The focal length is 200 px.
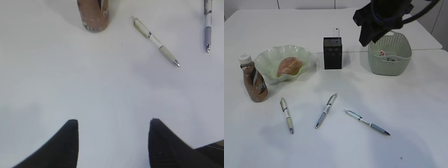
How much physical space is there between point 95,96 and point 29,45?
17.9cm

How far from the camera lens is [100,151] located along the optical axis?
0.378 metres

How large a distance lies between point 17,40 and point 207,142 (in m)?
0.426

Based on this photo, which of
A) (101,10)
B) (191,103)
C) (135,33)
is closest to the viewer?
(101,10)

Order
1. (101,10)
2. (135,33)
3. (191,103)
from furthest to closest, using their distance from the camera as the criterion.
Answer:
(135,33) > (191,103) > (101,10)

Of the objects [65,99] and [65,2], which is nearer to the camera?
[65,99]

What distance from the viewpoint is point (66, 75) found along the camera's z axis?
414 millimetres

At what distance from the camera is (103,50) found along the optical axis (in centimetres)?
42.6

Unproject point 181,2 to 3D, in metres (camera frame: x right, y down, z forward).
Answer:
(0.151, -0.178, 0.451)

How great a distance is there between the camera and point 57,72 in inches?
16.38

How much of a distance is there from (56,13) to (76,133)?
39.7 cm

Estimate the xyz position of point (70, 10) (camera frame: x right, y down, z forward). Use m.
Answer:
(-0.092, -0.162, 0.452)

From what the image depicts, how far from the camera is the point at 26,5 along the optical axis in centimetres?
45.8

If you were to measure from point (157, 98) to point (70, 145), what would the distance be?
318mm

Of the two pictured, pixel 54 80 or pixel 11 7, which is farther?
pixel 11 7

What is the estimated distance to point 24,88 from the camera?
1.343ft

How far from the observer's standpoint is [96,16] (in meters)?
0.377

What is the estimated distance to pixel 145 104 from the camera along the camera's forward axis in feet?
1.301

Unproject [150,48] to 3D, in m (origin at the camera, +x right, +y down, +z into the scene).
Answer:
(0.079, -0.073, 0.425)

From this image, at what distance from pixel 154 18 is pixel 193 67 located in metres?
0.130

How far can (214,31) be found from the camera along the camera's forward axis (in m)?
0.432

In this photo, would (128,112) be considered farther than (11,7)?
No

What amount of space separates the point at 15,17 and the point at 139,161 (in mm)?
393
